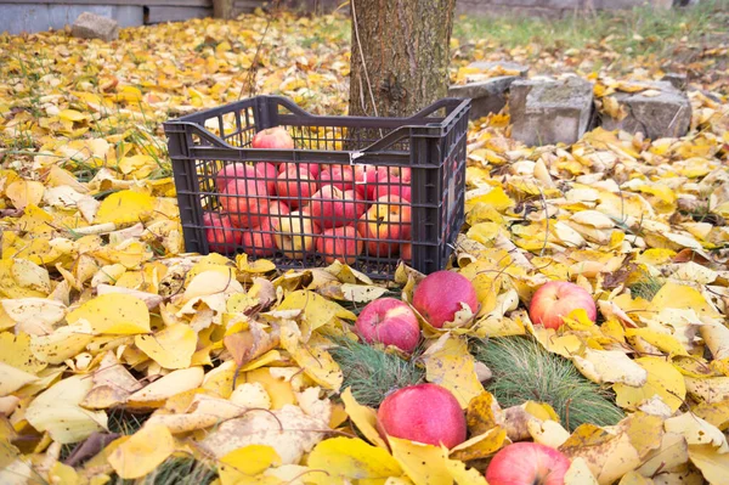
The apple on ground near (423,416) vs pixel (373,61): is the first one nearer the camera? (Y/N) Y
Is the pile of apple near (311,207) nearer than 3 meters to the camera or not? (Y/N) Y
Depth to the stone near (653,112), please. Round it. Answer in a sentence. The stone near (653,112) sits 1.8 meters from the camera.
